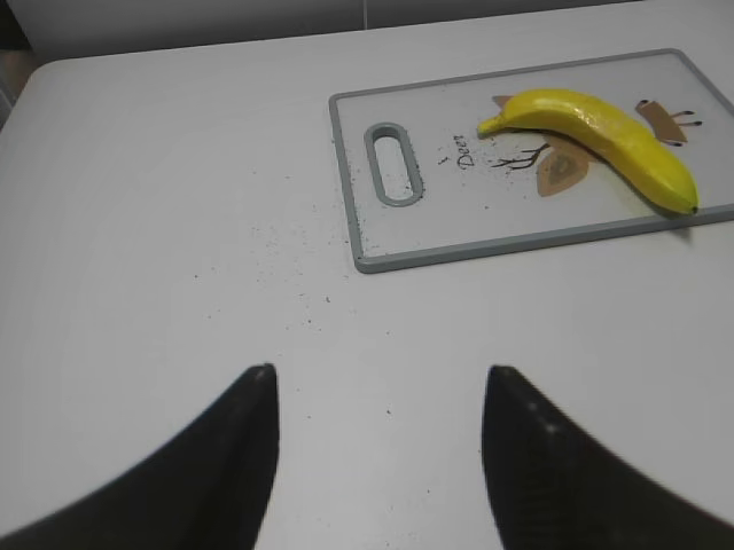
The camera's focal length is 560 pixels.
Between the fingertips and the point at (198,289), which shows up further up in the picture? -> the point at (198,289)
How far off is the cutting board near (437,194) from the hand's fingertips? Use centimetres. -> approx 36 cm
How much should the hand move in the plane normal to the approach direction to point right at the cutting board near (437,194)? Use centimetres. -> right: 5 cm, down: 4 cm
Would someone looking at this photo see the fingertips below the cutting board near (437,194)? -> yes
